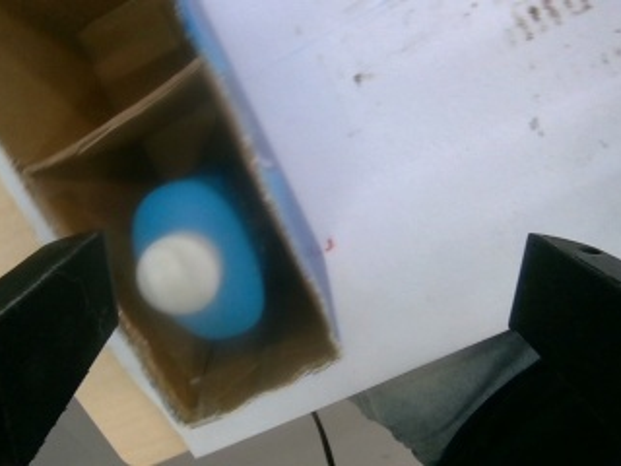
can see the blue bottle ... Yes.
